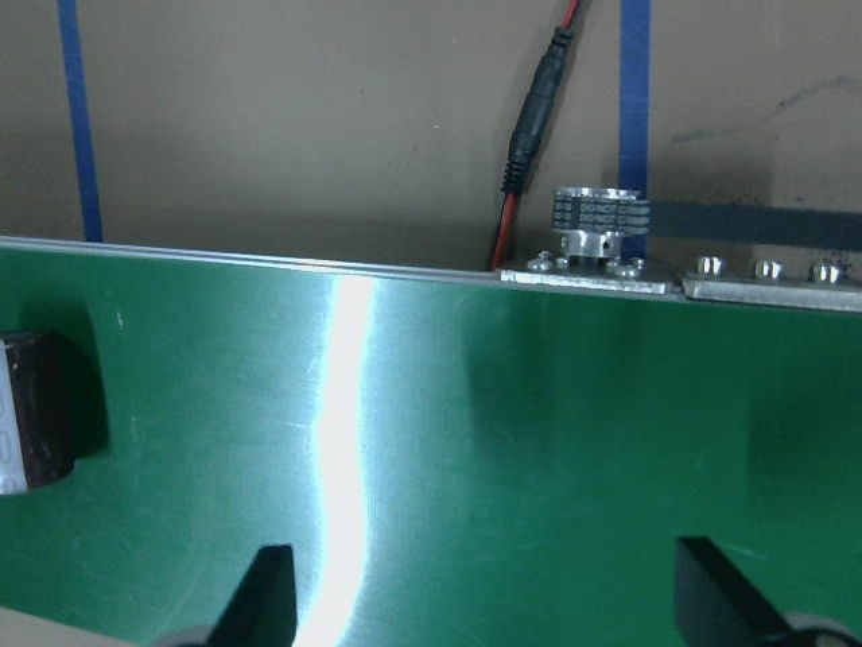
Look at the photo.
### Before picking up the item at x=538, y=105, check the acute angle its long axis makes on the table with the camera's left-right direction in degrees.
72

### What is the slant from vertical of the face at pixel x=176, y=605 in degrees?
87

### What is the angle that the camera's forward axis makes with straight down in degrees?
19

